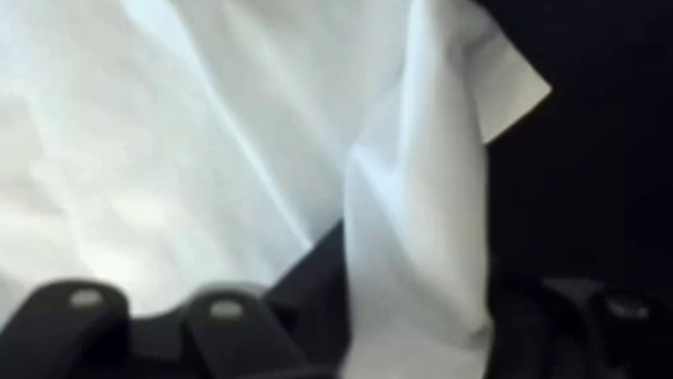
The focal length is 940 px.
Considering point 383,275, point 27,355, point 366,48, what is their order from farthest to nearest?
point 366,48
point 383,275
point 27,355

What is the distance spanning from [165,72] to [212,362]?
77 mm

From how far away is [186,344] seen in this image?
4.76 inches

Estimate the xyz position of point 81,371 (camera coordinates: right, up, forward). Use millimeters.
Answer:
(-31, -22, 112)

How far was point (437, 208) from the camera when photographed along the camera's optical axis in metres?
0.15

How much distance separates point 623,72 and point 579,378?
175mm

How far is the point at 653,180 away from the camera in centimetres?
30.0

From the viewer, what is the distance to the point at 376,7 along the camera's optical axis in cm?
16.8

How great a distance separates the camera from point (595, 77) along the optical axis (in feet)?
0.94

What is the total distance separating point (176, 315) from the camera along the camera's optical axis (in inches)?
5.23

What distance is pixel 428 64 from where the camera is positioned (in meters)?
0.16

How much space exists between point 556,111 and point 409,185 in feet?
0.49

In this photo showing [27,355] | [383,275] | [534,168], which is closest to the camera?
[27,355]

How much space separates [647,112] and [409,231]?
0.558 feet

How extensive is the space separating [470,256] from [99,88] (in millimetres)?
77

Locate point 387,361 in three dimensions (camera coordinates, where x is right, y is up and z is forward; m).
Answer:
(0.007, -0.026, 0.146)

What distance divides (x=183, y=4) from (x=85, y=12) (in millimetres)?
21

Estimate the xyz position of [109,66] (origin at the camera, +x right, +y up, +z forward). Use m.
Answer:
(-0.043, 0.023, 0.175)

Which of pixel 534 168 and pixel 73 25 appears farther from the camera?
pixel 534 168

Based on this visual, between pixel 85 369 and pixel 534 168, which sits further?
pixel 534 168

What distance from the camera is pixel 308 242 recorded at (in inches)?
6.63

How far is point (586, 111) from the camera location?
0.948 ft

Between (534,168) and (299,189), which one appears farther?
(534,168)
